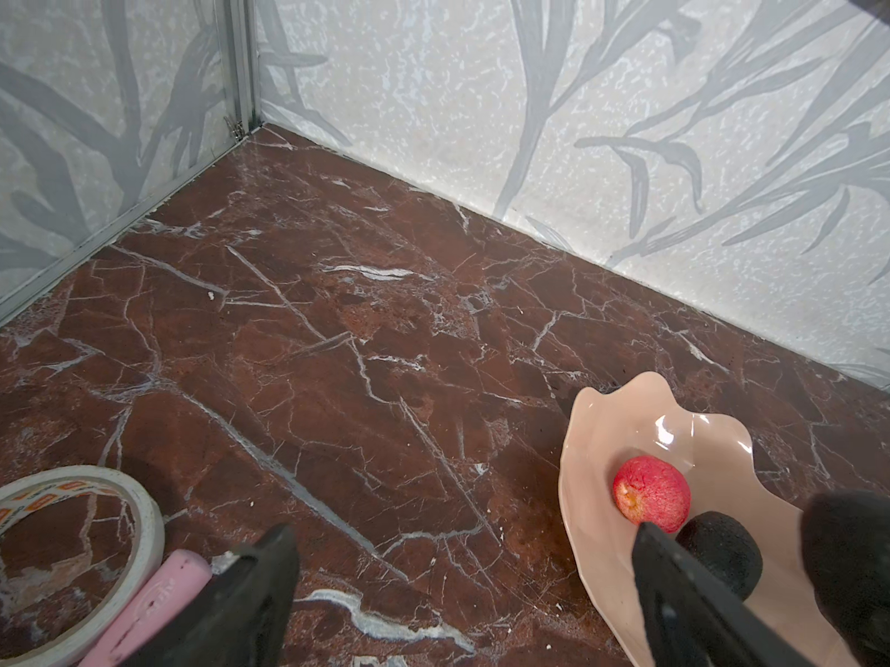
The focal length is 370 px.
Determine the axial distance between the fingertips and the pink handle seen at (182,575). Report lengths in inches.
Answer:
2.7 in.
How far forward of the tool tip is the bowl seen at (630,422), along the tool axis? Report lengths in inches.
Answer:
9.0 in.
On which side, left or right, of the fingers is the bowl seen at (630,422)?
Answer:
Right.
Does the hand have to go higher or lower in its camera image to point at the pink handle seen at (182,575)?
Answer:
Down.
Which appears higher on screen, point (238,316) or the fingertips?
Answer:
Point (238,316).
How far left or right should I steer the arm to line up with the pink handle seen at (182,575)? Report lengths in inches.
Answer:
Left: 6.0 in.
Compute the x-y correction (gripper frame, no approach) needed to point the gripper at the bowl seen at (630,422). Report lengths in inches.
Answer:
Right: 6.6 in / down: 6.0 in.
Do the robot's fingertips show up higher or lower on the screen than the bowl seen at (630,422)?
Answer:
Lower.
